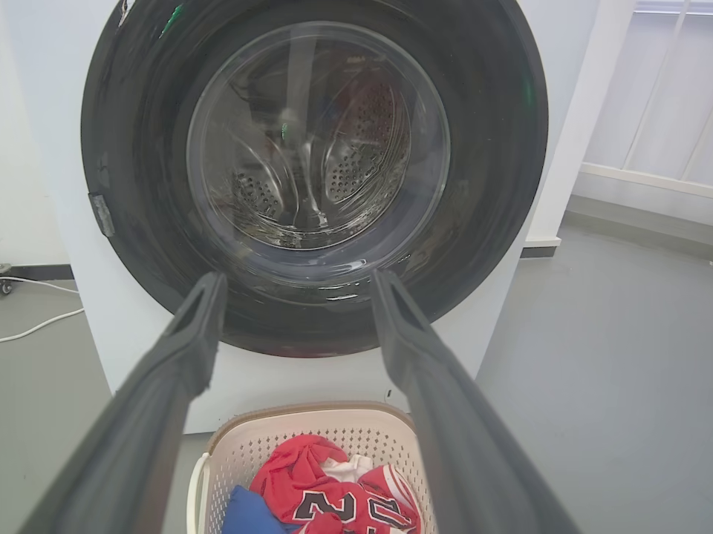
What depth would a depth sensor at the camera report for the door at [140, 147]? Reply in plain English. The door at [140, 147] sits about 344 mm away.
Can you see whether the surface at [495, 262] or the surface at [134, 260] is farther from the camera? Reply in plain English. Looks like the surface at [495, 262].
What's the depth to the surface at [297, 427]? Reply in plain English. 546 mm from the camera.
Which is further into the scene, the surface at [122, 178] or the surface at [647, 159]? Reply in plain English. The surface at [647, 159] is farther.
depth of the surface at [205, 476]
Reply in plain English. It's about 436 mm away.
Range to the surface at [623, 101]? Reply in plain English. 1722 mm.
